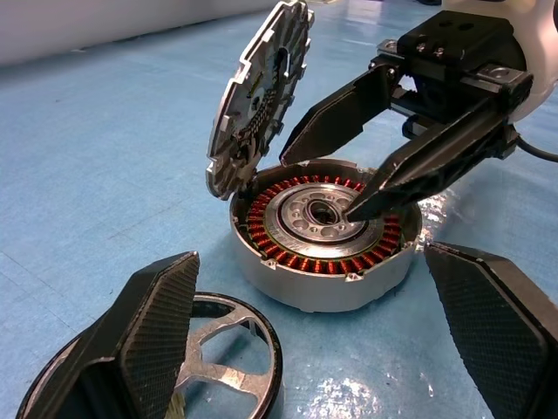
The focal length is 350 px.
Seen from the camera, of point (95,136) and point (411,341) the further one is point (95,136).
Of the toothed lid at (261,97) and point (502,391), nearest the camera position is point (502,391).
Relative to the camera, point (324,246) sits at a depth of 15.6 centimeters.
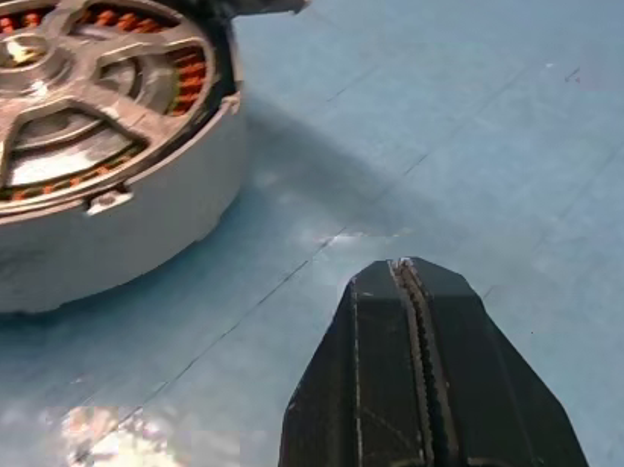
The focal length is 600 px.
Seen from the camera, of point (526,18) and point (266,6) the further one is point (526,18).
Of point (384,379) and the rotor at (40,99), nearest the camera position is point (384,379).
Relative to the camera, point (108,68) sits at a depth of 14.5 centimeters.
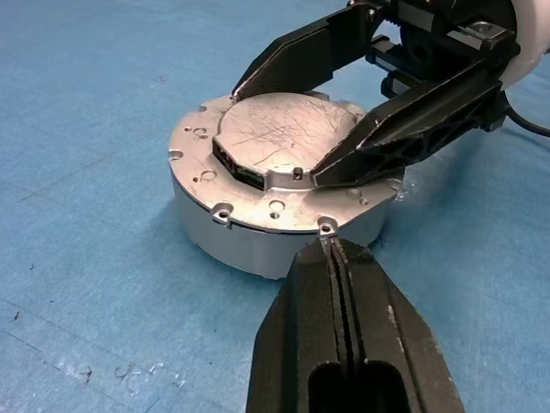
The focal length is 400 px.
Seen from the camera, of point (71,48) and the lid at (274,141) the further one is point (71,48).
Of point (130,42) and point (465,44), nearest the camera position is point (465,44).
Relative to the camera, the motor housing at (264,242) sits at a depth of 13.1 centimeters.
